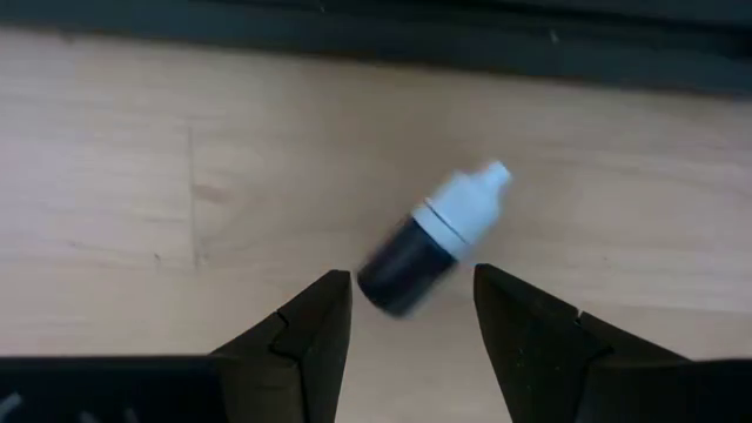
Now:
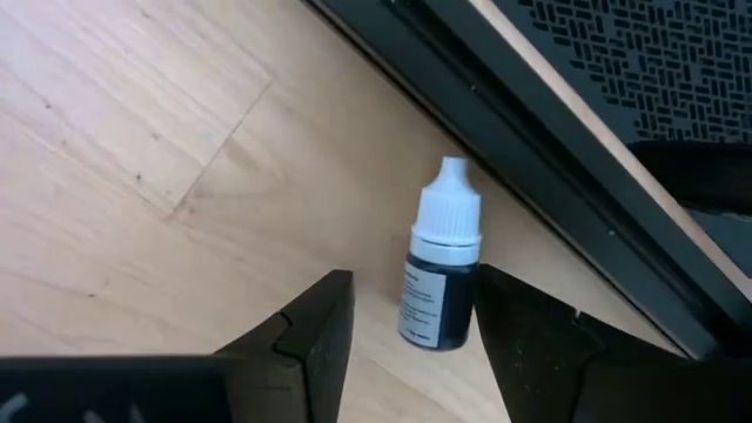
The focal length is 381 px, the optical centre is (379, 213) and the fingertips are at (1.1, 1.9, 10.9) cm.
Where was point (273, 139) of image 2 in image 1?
[232, 165]
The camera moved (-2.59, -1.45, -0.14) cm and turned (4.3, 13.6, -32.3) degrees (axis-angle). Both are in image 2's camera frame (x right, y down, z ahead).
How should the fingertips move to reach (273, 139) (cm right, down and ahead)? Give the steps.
Same point in image 1: (232, 165)
Lens distortion: small
With the camera's turn undone = (232, 165) rotated by (-4.3, -13.6, 32.3) degrees = (172, 84)
Disparity in x = 172 - 273 = -101 px
Pixels from centre = 172 - 379 = -207 px
Depth = (focal length · move right - pixels from centre · move ahead) / disparity = (381 · (-2.59) - (-207) · (-0.14)) / (-101) = (-986.79 - 28.98) / (-101) = -1015.77 / (-101) = 10.1 cm
Right of the camera = (x - centre x) · depth / focal length = (273 - 379) · 10.1 / 381 = -2.8 cm
Down from the camera = (y - centre y) · depth / focal length = (139 - 213) · 10.1 / 381 = -2.0 cm
Offset = (right, down, depth) - fingertips = (-2.8, -2.0, 10.1) - (1.1, 1.9, 10.9) = (-3.9, -3.9, -0.8) cm
Between the fingers? no
